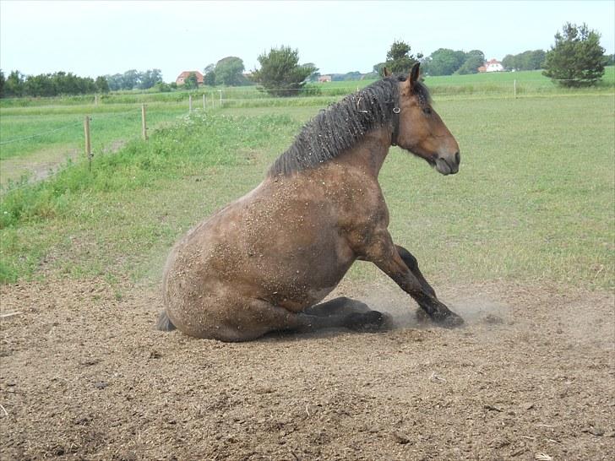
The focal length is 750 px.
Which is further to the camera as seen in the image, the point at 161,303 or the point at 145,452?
the point at 161,303

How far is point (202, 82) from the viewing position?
40781 millimetres

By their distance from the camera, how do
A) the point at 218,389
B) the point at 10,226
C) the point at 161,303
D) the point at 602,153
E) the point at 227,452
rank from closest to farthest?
the point at 227,452 < the point at 218,389 < the point at 161,303 < the point at 10,226 < the point at 602,153

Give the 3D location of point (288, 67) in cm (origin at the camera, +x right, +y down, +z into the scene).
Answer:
(-61, -522, 2381)

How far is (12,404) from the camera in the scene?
487 centimetres

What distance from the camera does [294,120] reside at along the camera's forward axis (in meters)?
28.2

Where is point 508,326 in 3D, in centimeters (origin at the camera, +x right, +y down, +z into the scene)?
(174, 83, 646)

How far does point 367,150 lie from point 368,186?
13.3 inches

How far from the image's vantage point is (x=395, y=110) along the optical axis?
20.5 feet

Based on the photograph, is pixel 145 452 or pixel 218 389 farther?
pixel 218 389

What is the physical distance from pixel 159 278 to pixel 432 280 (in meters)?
3.09

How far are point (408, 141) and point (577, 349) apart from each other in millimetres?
2170

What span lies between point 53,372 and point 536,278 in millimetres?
5095

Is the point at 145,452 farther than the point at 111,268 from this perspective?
No

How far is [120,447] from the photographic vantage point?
4184mm

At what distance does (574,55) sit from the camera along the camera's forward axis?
142 feet

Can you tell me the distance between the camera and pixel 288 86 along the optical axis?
2539cm

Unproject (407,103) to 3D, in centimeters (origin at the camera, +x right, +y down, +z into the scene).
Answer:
(84, -107, 627)

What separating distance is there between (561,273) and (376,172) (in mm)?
3049

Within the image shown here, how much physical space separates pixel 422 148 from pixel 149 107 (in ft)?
134

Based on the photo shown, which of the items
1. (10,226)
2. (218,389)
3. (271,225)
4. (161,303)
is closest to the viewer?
(218,389)

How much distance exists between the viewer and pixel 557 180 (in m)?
14.6

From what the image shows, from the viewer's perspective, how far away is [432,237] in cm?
991
